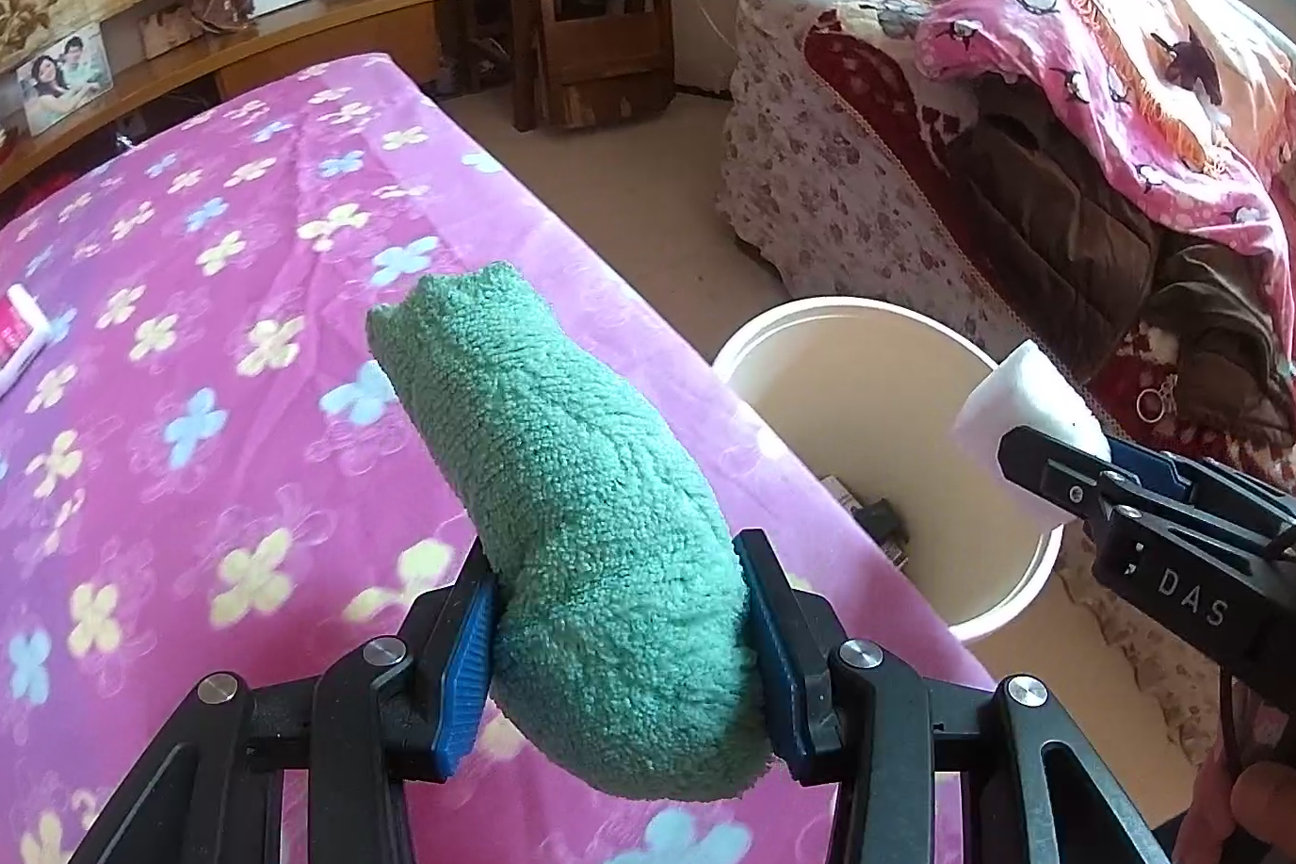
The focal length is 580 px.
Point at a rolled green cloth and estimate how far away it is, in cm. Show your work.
Location: (574, 488)
Edges: (492, 568), (712, 490)
Size in pixels = √((712 − 492)² + (568 − 490)²) = 233 px
True size ≈ 4.2 cm
Depth = focal length × true size / size in pixels = 580 × 4.2 / 233 = 10.5 cm
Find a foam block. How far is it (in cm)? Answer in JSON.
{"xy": [1021, 403], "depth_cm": 15.5}
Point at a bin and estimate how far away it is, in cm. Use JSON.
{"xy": [866, 394], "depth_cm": 46.8}
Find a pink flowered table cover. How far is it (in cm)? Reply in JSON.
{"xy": [159, 545], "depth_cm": 18.0}
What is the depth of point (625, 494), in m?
0.10
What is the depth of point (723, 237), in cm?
107.0
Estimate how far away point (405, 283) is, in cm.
28.3
